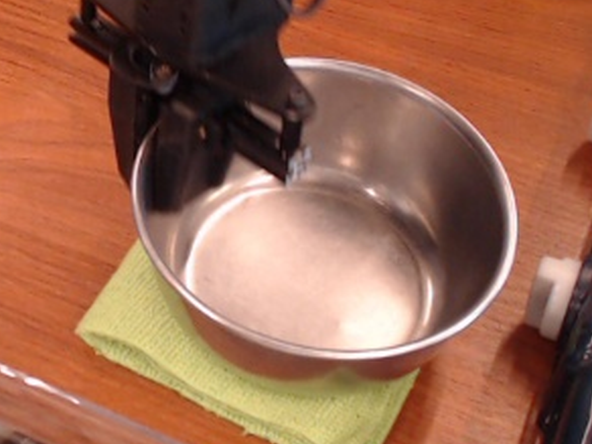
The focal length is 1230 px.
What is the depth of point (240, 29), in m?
0.378
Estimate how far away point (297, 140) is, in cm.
36.6
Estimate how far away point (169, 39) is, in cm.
37.4
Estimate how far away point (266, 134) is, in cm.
37.6
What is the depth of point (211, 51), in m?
0.373
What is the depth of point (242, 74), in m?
0.370
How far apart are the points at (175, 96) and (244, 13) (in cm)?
3.7
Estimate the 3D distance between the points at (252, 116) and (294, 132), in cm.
2.3
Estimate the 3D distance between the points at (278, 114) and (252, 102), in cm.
0.9
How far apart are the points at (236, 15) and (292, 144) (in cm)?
4.3
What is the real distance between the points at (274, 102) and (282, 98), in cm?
0.3
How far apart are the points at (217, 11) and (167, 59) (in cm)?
2.3
